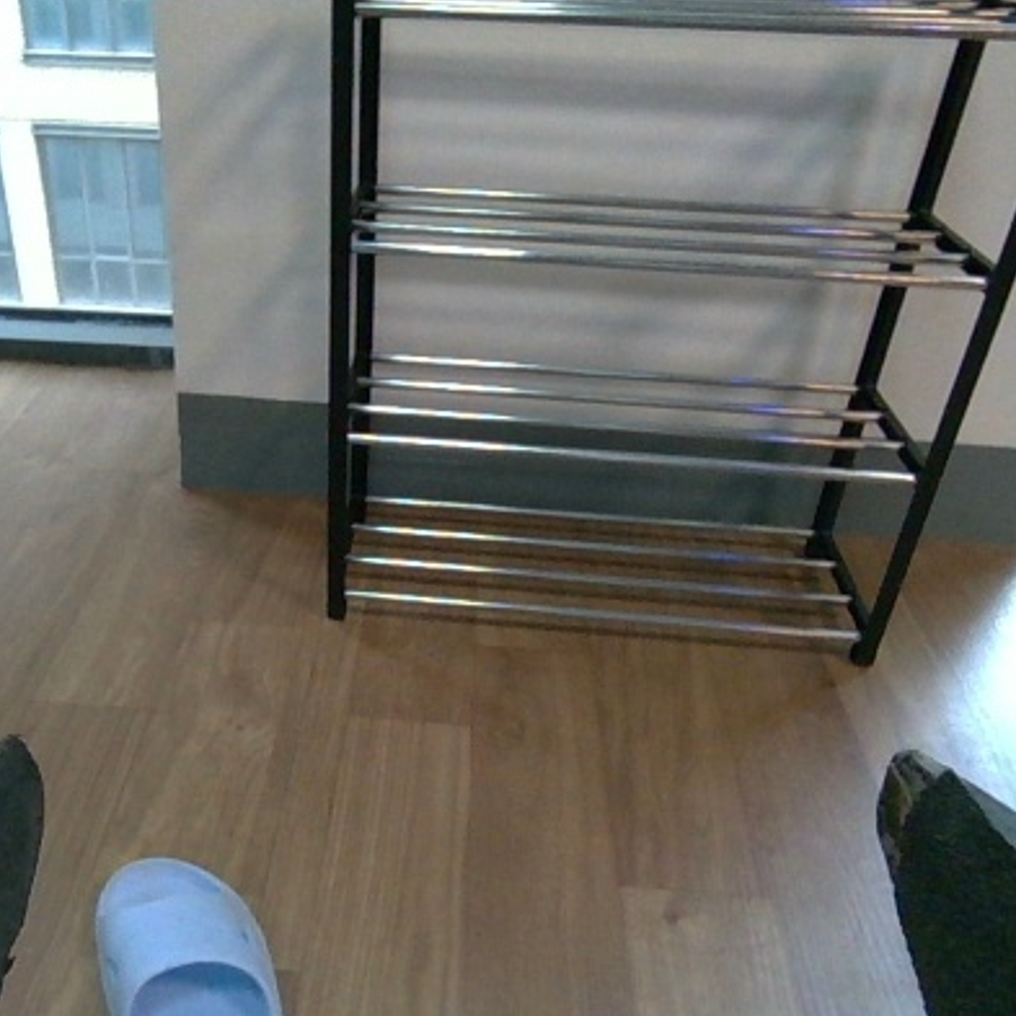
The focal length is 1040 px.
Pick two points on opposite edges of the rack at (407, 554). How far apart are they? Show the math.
Physical size ≈ 47.3 cm
Edge pixels: (333, 286), (1010, 293)
Apparent size = √((1010 - 333)² + (293 - 286)²) = 677 px
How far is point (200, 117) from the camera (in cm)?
94.0
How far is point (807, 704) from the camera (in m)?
0.847
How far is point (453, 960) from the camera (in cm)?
65.4
